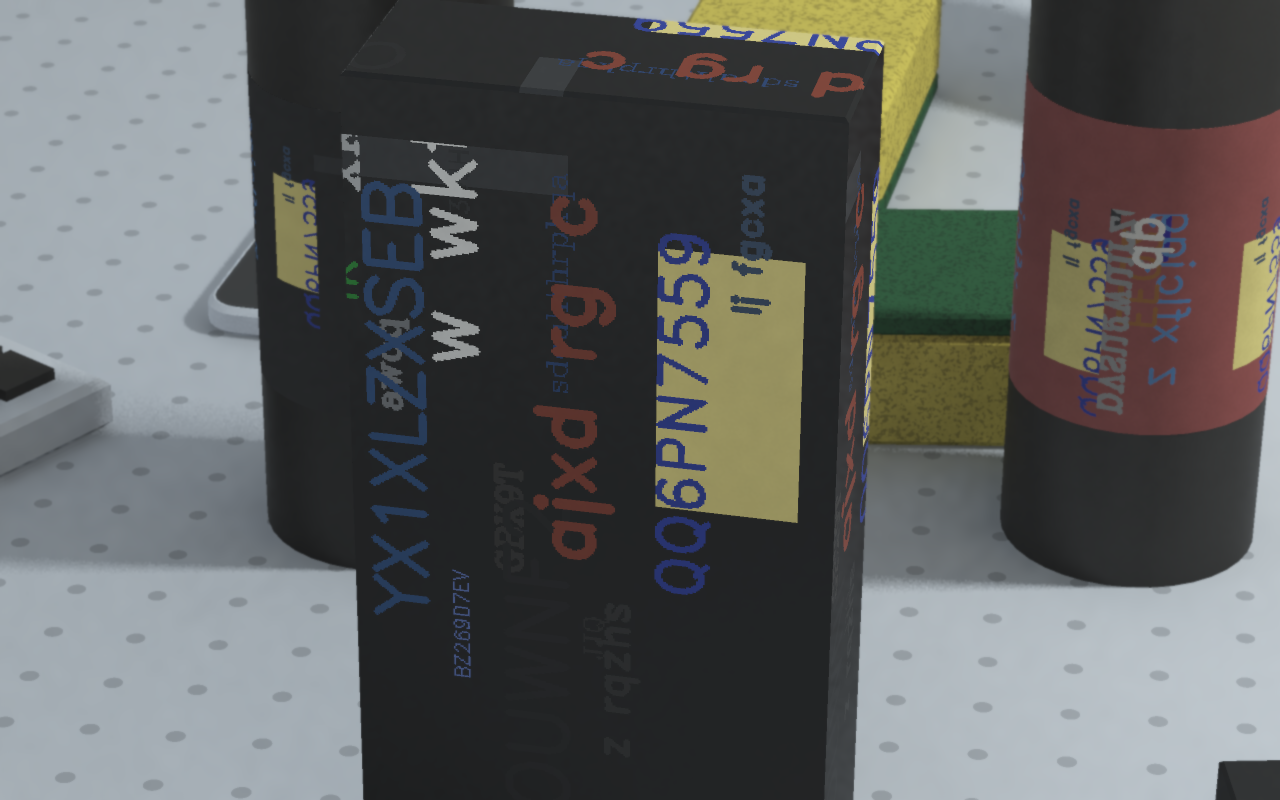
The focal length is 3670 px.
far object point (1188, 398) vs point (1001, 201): point (1001, 201)
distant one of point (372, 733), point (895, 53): point (895, 53)
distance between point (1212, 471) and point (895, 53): 24.2 cm
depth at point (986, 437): 90.5 cm
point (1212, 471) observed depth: 83.7 cm
